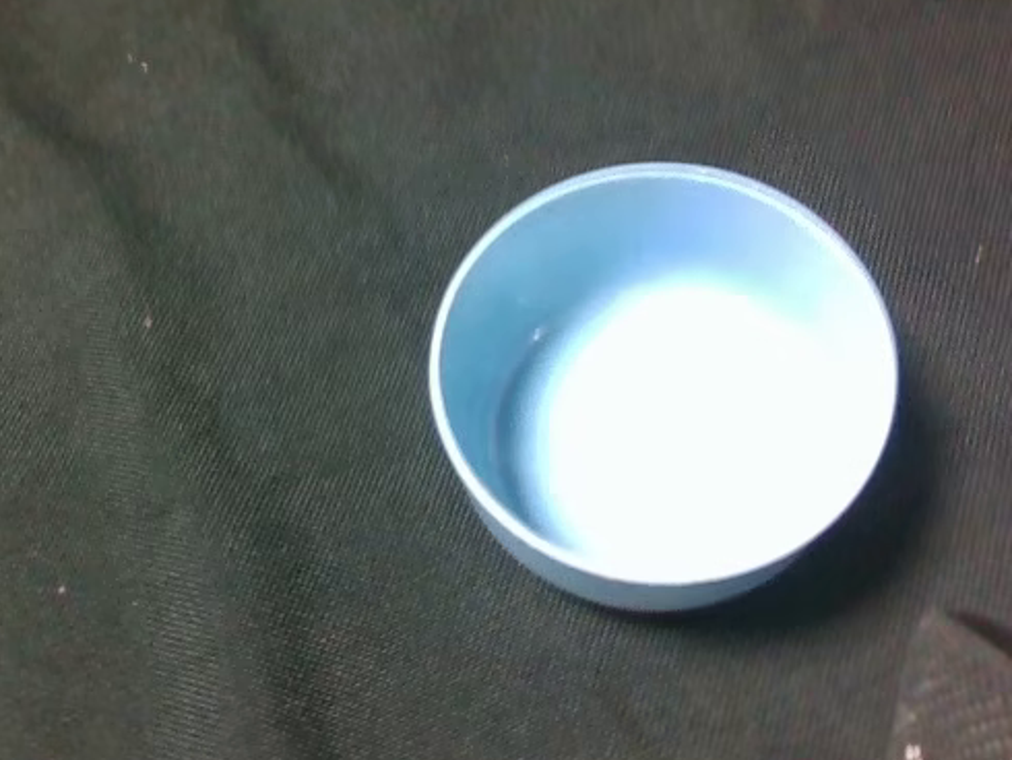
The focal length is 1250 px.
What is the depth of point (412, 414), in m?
0.382
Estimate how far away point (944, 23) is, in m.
0.406
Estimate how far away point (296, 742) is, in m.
0.349
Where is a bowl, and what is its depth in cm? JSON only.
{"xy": [666, 385], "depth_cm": 36.7}
